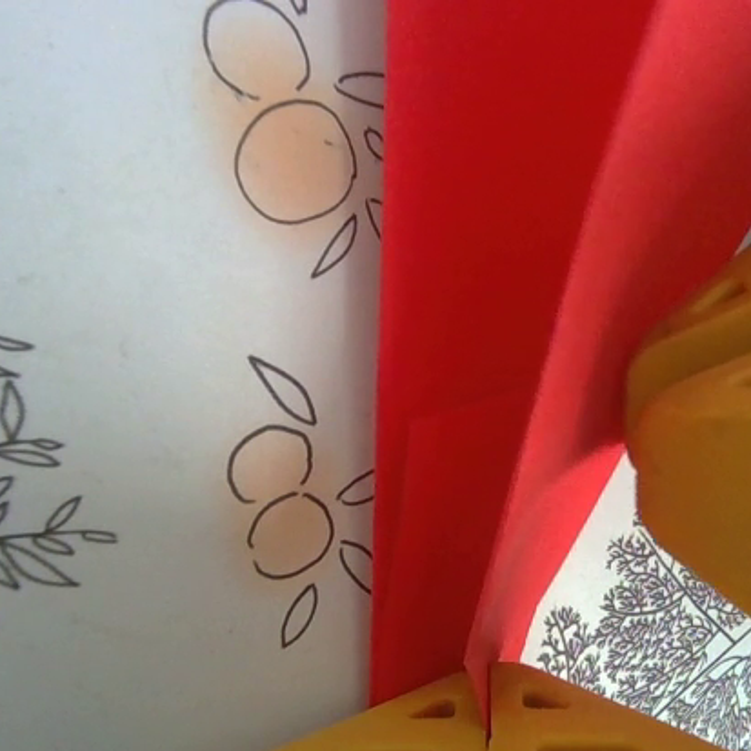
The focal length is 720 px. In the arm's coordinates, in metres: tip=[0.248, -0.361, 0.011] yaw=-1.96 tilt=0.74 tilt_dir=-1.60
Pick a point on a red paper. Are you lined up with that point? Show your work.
Red paper: at (548, 119)
Spot straight below the gripper: (474, 694)
Error right in the image ≈ -0.002 m
Error up in the image ≈ 0.068 m
Image right, in the arm's axes = (cos(yaw), sin(yaw)) = (cos(-1.96), sin(-1.96)) = (-0.379, -0.925)
Image up, in the arm's axes = (-sin(yaw), cos(yaw)) = (0.925, -0.379)
Move = error right × image right + error up × image up = -0.002 × (-0.379, -0.925) + 0.068 × (0.925, -0.379) = (0.064, -0.024) m
Goal = tip + move = (0.248, -0.361) + (0.064, -0.024) = (0.312, -0.385) m
Distance to move = √(0.064² + (-0.024)²) = 0.068 m
Lined up (within 0.02 m)? 0.068 ≥ 0.02, so no
